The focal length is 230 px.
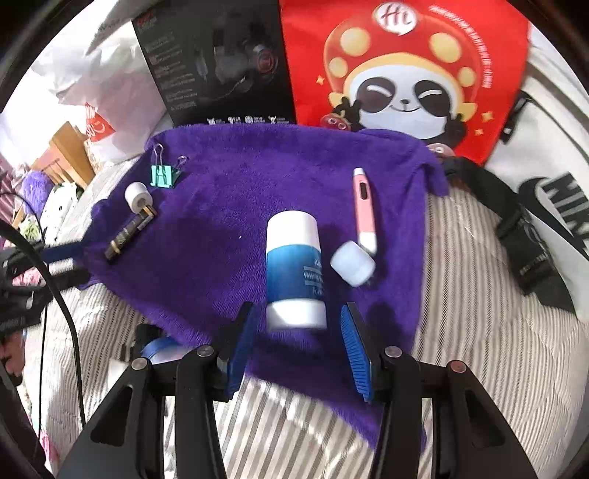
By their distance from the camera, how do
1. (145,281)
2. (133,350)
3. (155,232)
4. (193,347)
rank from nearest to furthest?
(193,347) → (133,350) → (145,281) → (155,232)

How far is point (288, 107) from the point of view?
0.23 metres

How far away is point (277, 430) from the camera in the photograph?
11.5 centimetres

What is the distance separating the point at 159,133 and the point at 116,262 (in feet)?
0.62

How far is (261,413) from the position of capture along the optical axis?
0.12 m

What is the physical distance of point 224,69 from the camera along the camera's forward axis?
19.2 centimetres

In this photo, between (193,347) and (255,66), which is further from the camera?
(255,66)

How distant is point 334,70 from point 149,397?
0.839 ft

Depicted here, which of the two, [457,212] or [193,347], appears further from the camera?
[457,212]

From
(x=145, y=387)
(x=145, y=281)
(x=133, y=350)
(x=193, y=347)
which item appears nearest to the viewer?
(x=145, y=387)

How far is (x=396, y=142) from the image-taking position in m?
0.17

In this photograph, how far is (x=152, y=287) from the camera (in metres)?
0.17

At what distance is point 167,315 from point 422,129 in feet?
0.88

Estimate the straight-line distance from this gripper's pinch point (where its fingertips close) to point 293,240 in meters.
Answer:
0.04

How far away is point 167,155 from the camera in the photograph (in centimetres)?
25.0

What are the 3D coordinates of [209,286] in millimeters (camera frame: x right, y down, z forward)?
(-70, 28, 166)

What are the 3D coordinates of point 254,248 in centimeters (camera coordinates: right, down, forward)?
(-3.6, -0.2, 17.8)

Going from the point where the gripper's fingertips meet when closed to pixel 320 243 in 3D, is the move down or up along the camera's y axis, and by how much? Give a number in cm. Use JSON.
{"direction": "up", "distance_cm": 4.2}

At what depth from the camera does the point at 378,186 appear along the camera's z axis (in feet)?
0.62

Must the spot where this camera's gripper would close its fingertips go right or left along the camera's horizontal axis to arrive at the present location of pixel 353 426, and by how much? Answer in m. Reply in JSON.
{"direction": "right", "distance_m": 0.033}

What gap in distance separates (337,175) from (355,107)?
7.4 centimetres

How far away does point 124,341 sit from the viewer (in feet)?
0.50

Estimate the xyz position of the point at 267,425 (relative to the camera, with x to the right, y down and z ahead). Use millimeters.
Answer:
(-21, 117, 117)

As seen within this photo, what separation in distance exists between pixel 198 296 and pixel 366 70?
0.24 metres

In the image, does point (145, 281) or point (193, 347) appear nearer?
point (193, 347)

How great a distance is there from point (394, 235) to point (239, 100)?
0.24m

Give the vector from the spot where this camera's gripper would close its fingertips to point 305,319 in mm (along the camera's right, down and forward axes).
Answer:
(2, 0, -14)
